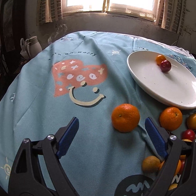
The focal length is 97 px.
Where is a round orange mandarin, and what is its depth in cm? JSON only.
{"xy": [125, 117], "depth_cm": 13.1}
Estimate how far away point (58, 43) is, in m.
0.35
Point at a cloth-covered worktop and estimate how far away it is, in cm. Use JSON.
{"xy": [88, 133], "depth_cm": 13.6}
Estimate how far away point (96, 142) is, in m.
0.13
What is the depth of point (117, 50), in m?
0.33
